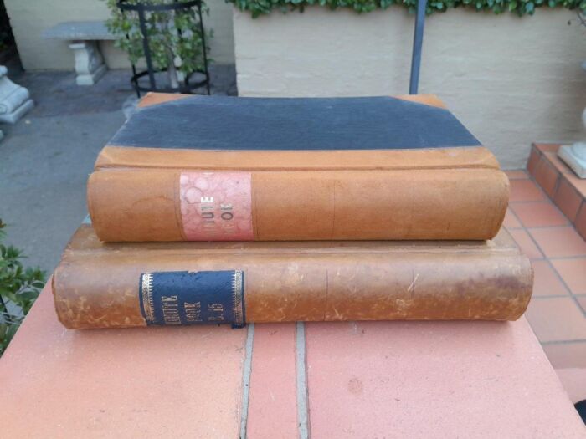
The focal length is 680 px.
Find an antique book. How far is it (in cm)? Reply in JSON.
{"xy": [287, 282], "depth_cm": 50.0}
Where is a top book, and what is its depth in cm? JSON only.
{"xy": [295, 171], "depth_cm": 51.3}
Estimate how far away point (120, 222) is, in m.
0.499
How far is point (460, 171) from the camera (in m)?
0.512
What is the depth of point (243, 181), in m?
0.501
